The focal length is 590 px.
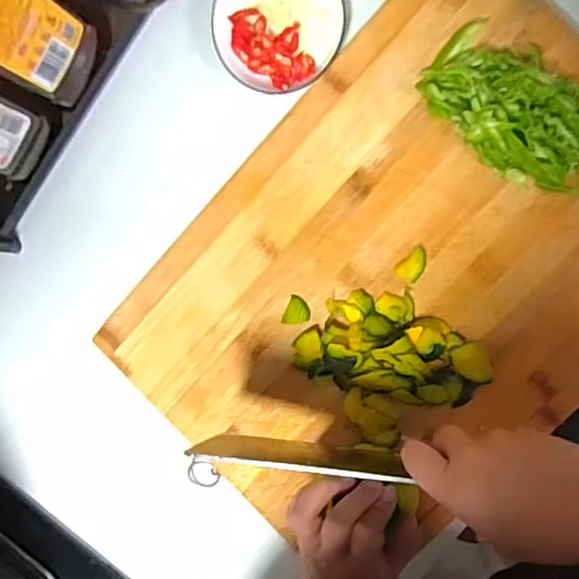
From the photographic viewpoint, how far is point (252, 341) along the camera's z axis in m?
0.47

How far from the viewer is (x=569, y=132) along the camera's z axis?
39.7 centimetres

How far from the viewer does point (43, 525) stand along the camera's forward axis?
0.54 m

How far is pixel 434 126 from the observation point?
17.28 inches

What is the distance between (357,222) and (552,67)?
172 millimetres

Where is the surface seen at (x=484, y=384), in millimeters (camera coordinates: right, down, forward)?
(146, 70, 418)

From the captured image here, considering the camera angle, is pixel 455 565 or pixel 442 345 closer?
pixel 442 345

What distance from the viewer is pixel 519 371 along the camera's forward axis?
0.41 metres

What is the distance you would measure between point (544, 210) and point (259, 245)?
21.4 cm

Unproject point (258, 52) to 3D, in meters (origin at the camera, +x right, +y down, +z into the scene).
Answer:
(-0.019, -0.171, 0.474)

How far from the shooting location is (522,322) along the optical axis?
0.41 metres

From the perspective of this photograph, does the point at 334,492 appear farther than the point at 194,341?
No

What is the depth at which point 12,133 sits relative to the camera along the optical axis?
0.48 metres

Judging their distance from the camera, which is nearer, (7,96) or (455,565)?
(7,96)

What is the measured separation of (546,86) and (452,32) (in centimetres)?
8.1

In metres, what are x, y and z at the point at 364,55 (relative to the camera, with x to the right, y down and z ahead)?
(0.058, -0.167, 0.455)

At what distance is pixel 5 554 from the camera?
536 millimetres

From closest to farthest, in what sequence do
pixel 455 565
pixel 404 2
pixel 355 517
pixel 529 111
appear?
pixel 355 517, pixel 529 111, pixel 404 2, pixel 455 565

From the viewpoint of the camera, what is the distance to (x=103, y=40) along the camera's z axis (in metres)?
0.51

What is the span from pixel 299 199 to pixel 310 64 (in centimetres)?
9.9

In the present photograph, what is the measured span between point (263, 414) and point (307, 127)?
22.0 centimetres

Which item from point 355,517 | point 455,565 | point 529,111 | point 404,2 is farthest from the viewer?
point 455,565

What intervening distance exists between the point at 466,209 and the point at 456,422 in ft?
0.52
